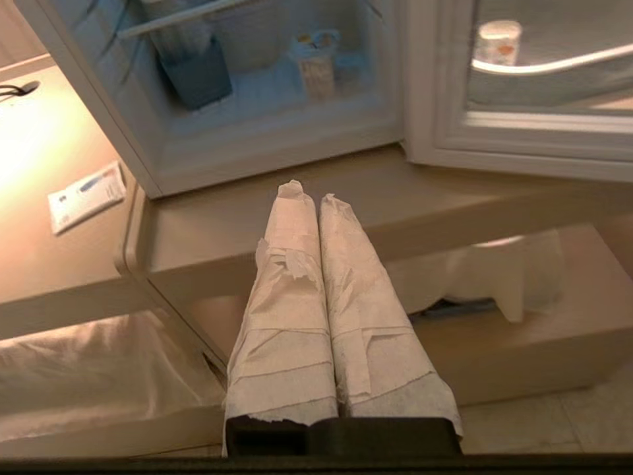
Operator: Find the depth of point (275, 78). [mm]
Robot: About 638 mm.
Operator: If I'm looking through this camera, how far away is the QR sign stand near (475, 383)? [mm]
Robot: No QR sign stand in this image.
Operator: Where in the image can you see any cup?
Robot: (314, 63)
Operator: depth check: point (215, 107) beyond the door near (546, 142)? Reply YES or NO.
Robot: YES.
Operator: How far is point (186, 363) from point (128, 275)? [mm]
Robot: About 422 mm.
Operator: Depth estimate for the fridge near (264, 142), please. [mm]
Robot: About 560 mm.
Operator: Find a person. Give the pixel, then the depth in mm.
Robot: No person visible.
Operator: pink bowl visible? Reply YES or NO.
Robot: NO.
